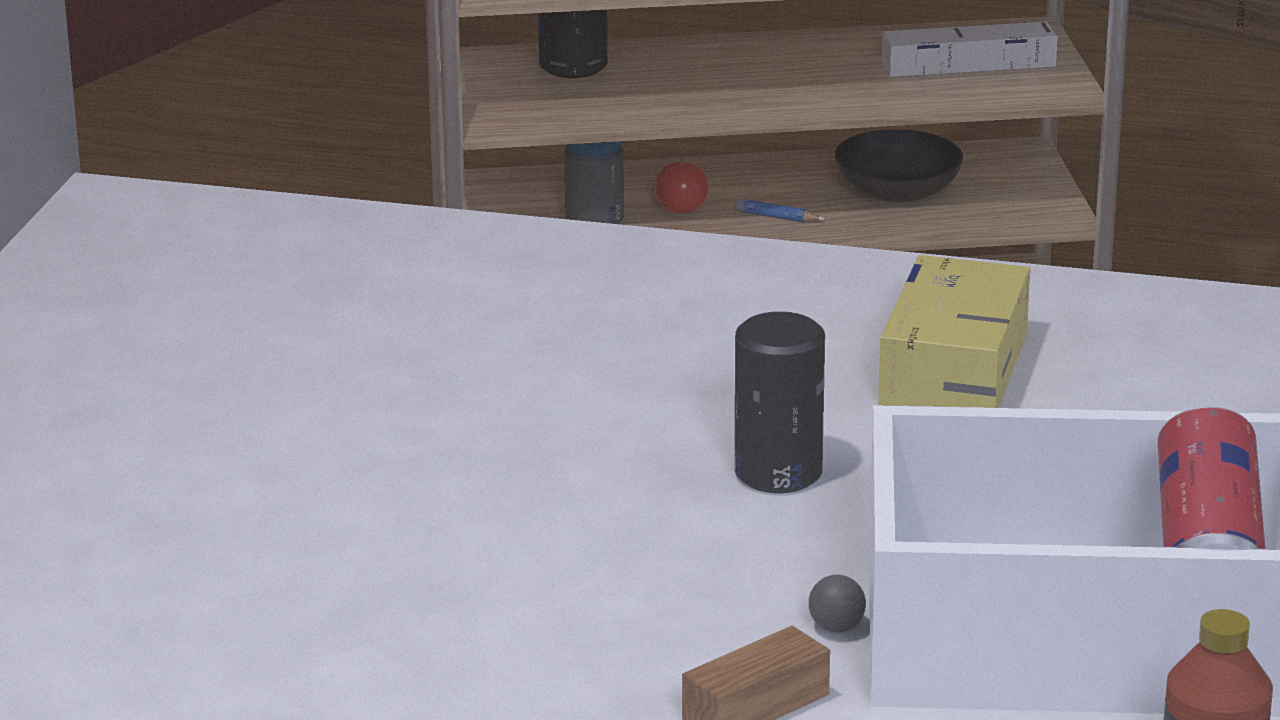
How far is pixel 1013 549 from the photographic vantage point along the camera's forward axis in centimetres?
215.9

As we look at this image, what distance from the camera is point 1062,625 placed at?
7.140 ft

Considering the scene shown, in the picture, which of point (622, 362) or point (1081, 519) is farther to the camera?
point (622, 362)

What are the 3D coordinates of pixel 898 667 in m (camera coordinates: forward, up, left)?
(2.198, -0.203, -0.171)

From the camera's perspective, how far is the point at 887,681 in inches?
86.76

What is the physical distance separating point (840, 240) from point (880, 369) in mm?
1036

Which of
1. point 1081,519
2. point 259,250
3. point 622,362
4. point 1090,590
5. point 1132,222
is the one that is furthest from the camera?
point 1132,222

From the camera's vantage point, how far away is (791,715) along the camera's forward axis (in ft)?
7.23

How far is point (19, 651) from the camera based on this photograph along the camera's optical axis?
2282 mm

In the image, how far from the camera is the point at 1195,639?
7.137 feet

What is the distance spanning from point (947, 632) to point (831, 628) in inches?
4.75

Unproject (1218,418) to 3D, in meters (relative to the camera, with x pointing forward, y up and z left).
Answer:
(2.225, -0.039, -0.387)

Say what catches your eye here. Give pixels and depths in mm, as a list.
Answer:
- ball [837, 603]: 2272 mm
- can [1210, 481]: 2186 mm

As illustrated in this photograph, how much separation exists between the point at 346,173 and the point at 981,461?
2.28m

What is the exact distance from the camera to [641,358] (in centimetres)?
266.2

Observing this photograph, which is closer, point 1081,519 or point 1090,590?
point 1090,590

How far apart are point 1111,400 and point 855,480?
0.790ft

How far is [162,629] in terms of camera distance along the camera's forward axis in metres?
2.31
